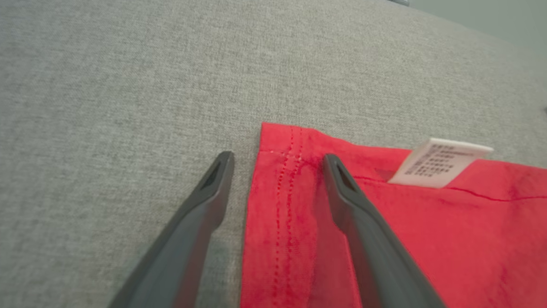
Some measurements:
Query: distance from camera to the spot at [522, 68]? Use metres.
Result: 0.192 m
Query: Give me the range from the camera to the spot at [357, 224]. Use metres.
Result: 0.073 m
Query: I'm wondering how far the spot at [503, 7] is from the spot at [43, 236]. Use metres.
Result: 0.732 m
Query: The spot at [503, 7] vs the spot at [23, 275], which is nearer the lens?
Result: The spot at [23, 275]
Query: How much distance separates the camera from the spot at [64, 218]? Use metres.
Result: 0.075 m
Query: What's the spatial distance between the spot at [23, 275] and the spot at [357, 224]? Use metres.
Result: 0.105 m
